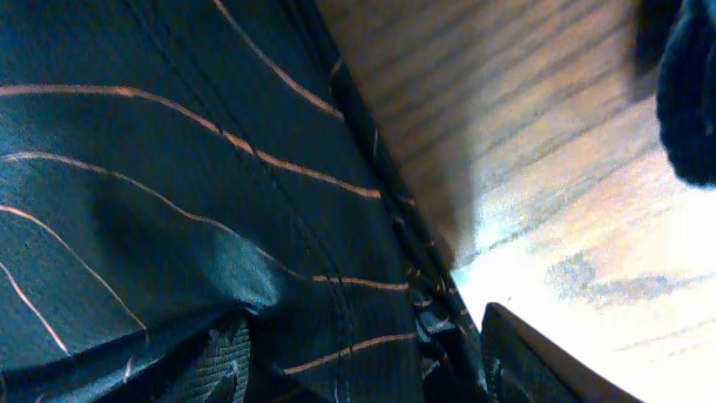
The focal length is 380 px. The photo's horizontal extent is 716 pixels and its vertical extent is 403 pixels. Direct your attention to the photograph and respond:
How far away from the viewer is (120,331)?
97 millimetres

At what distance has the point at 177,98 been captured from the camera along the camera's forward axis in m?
0.07

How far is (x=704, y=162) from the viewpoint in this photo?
0.223 feet

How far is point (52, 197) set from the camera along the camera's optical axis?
7.9 centimetres

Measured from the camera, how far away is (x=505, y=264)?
10.3 centimetres

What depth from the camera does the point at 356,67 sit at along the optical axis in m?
0.07

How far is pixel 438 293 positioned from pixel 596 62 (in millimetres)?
65

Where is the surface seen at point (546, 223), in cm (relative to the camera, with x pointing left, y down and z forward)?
(-4.9, 0.6, 9.8)

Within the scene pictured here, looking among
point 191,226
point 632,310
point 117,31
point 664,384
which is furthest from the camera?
point 664,384

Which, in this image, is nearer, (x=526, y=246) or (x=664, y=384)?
(x=526, y=246)

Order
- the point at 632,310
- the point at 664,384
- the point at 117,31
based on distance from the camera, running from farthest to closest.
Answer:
the point at 664,384 → the point at 632,310 → the point at 117,31

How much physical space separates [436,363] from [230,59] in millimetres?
96

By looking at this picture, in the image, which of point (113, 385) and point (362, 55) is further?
point (113, 385)

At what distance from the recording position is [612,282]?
0.369ft

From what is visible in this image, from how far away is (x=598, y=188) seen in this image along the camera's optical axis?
0.09 metres

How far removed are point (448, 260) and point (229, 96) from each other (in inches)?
2.58

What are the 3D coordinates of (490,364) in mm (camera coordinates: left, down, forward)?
(-29, 36, 85)

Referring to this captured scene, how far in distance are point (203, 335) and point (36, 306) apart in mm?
48

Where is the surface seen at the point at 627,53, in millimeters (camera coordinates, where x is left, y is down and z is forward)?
(-56, -31, 78)

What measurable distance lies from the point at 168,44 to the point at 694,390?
214mm

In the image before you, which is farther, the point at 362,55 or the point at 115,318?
the point at 115,318

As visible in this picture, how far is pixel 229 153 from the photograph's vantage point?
0.08m

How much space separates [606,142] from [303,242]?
0.245 feet
